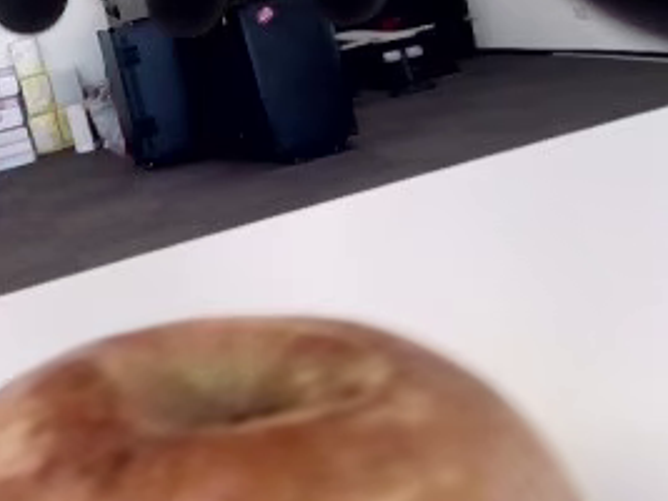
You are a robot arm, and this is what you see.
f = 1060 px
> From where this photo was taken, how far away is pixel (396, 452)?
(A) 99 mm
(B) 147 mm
(A) 99 mm
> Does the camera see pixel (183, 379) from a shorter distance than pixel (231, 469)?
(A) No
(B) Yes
(A) No
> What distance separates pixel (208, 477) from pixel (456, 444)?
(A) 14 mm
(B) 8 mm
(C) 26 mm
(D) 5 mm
(C) 26 mm
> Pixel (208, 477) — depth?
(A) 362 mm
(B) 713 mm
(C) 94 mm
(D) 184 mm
(C) 94 mm
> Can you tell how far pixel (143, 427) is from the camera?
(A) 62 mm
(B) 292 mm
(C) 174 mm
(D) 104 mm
(D) 104 mm
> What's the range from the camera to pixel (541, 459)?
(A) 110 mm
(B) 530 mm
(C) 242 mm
(A) 110 mm
